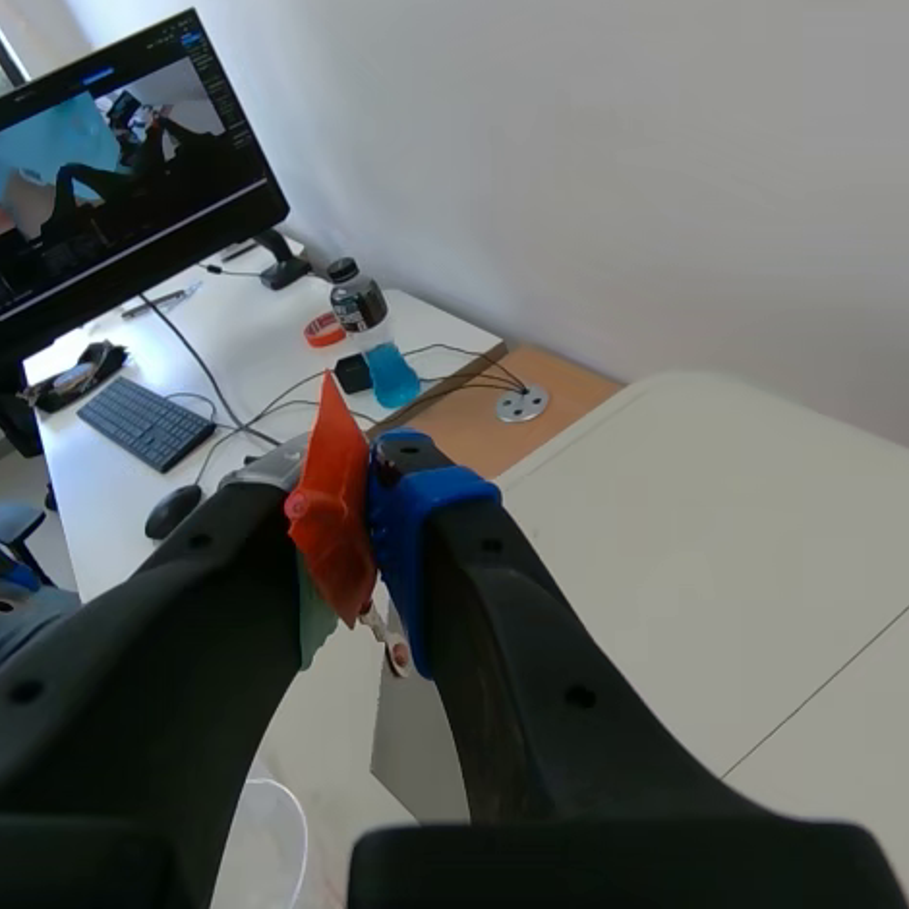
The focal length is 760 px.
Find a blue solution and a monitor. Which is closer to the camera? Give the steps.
Blue solution: pixel (395, 381), depth ≈ 108.6 cm
Monitor: pixel (72, 192), depth ≈ 123.5 cm
Depths: 108.6 < 123.5
Answer: blue solution
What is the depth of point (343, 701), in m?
0.473
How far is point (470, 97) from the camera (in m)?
0.907
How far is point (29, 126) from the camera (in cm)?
117.6
